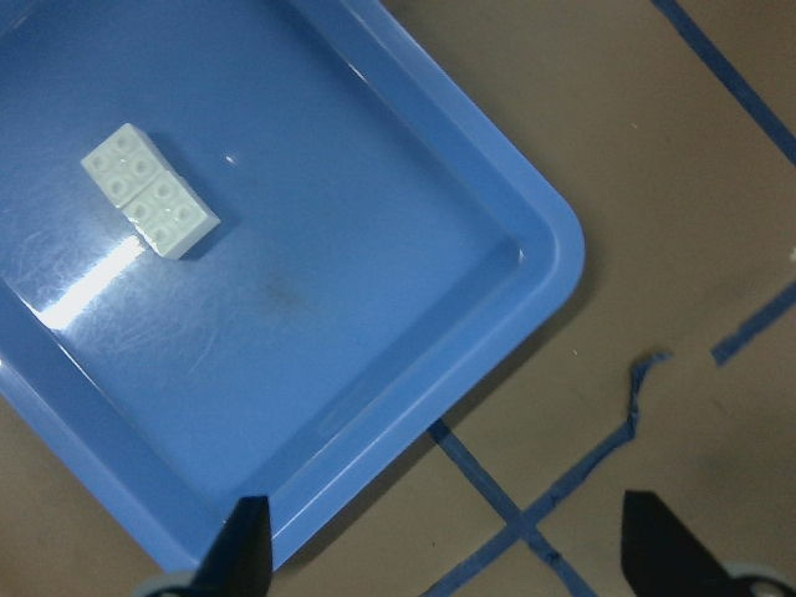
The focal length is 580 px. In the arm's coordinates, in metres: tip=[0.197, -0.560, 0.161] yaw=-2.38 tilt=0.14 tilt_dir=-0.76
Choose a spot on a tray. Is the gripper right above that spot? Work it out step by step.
Tray: pixel (388, 249)
Where the gripper would land: (428, 423)
Gap right in the image: about -0.019 m
Gap up in the image: about 0.090 m
Image right, in the arm's axes = (cos(yaw), sin(yaw)) = (cos(-2.38), sin(-2.38)) = (-0.724, -0.690)
Image up, in the arm's axes = (-sin(yaw), cos(yaw)) = (0.690, -0.724)
Move = gap right * image right + gap up * image up = -0.019 * (-0.724, -0.690) + 0.090 * (0.690, -0.724) = (0.076, -0.052) m
Target = tip + move = (0.197, -0.560) + (0.076, -0.052) = (0.273, -0.612) m
Length of the move = sqrt(0.076^2 + (-0.052)^2) = 0.092 m
Lined up (within 0.02 m)? 0.092 >= 0.02, so no
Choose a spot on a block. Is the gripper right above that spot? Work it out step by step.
Block: pixel (167, 212)
Where the gripper would land: (428, 423)
Gap right in the image: about -0.136 m
Gap up in the image: about 0.111 m
Image right, in the arm's axes = (cos(yaw), sin(yaw)) = (cos(-2.38), sin(-2.38)) = (-0.724, -0.690)
Image up, in the arm's axes = (-sin(yaw), cos(yaw)) = (0.690, -0.724)
Move = gap right * image right + gap up * image up = -0.136 * (-0.724, -0.690) + 0.111 * (0.690, -0.724) = (0.175, 0.013) m
Target = tip + move = (0.197, -0.560) + (0.175, 0.013) = (0.372, -0.547) m
Length of the move = sqrt(0.175^2 + 0.013^2) = 0.175 m
Lined up (within 0.02 m)? 0.175 >= 0.02, so no
